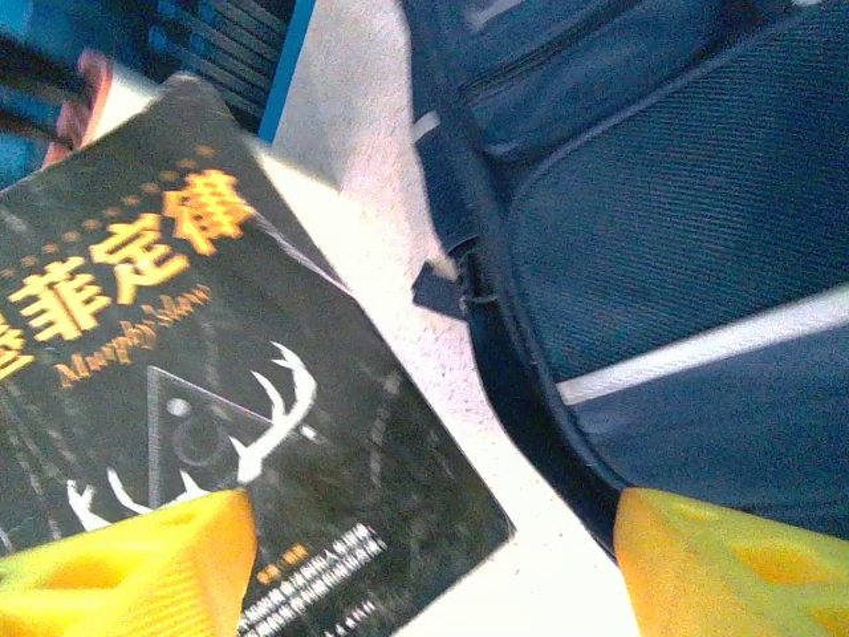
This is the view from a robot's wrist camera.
Numbering the items starting from the image's left edge, which gets number 1, the zipper @ 555,47 or the black book @ 187,351?
the black book
If someone viewed this photo upside down, would the zipper @ 555,47 look lower than the black book @ 187,351 to them?
yes
If this photo is mirrored horizontally, which side of the zipper @ 555,47 will the black book @ 187,351 be on, right or left?
right
If a scanner read this picture from top to bottom, which of the zipper @ 555,47 or the black book @ 187,351 would get scanned first?
the zipper
